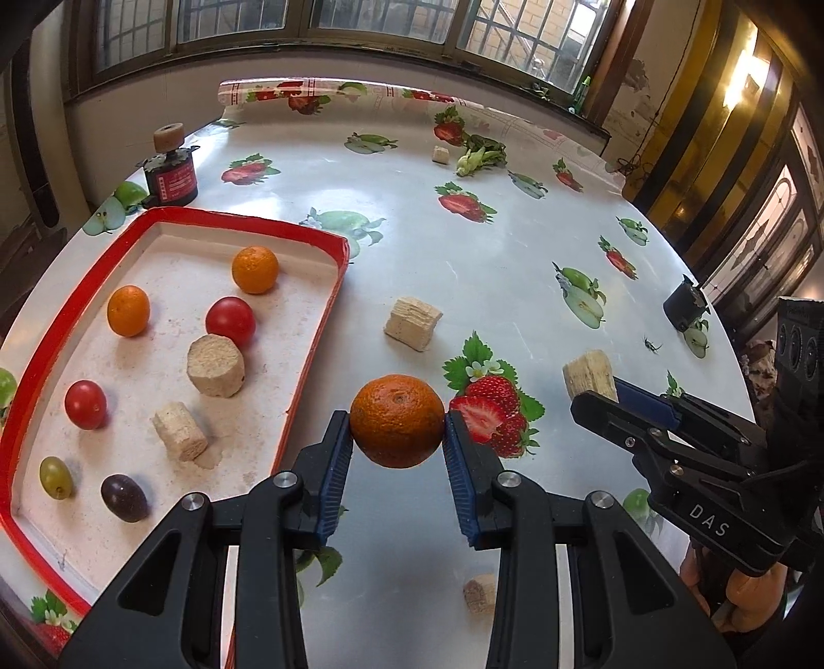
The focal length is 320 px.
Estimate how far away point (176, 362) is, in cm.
17.2
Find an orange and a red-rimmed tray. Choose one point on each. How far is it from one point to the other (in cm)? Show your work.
Orange: pixel (396, 414), depth ≈ 10.8 cm
Red-rimmed tray: pixel (175, 251), depth ≈ 22.4 cm
Offset in the image plane ≈ 22.0 cm
Depth offset = 22.4 - 10.8 = 11.6 cm
Total distance = √(offset in the image plane² + depth offset²) = √(22.0² + 11.6²) = 24.9 cm
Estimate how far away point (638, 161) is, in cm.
99.0
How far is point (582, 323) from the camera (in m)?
0.277
